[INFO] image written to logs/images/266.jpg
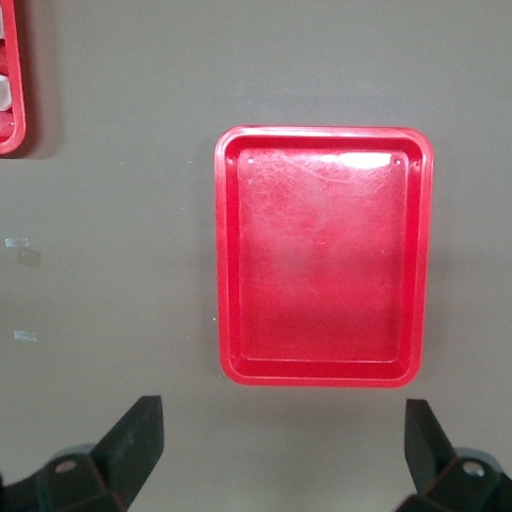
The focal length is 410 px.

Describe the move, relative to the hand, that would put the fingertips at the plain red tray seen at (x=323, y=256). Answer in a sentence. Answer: The arm brings its fingertips to the plain red tray seen at (x=323, y=256) by translating the gripper 0.026 meters right, 0.017 meters up and 0.385 meters forward.
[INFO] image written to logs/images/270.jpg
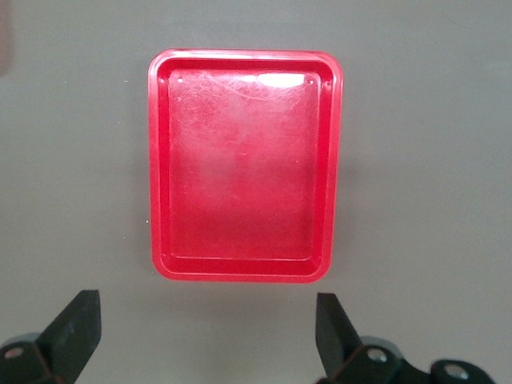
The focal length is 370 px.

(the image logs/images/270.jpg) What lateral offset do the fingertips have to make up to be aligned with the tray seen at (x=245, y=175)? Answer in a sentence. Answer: For the fingers to line up with the tray seen at (x=245, y=175), the hand should shift 0.028 meters right.
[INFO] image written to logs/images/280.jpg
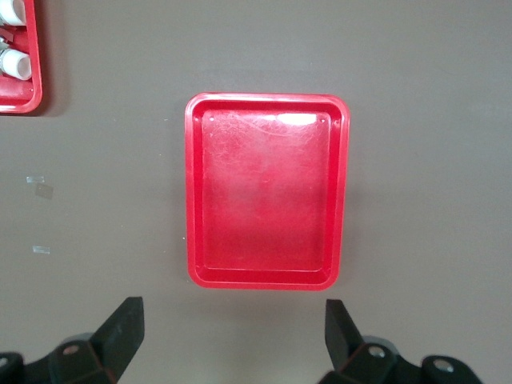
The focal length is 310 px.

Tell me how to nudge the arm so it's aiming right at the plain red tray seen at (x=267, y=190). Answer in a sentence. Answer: To aim the arm at the plain red tray seen at (x=267, y=190), jog it 0.031 meters right and 0.020 meters up.
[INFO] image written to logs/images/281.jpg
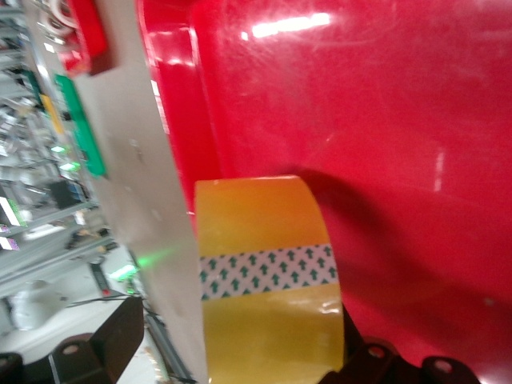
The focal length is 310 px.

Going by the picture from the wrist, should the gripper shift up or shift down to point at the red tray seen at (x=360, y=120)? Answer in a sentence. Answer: For pointing at the red tray seen at (x=360, y=120), the required shift in the wrist image is up.
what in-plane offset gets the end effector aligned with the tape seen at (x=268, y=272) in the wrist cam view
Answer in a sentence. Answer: The planar move that aligns the end effector with the tape seen at (x=268, y=272) is 0.014 meters right and 0.038 meters up.
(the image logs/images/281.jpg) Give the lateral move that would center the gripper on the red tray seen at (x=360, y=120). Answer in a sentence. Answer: The left-right offset of the red tray seen at (x=360, y=120) with respect to the end effector is 0.053 meters right.
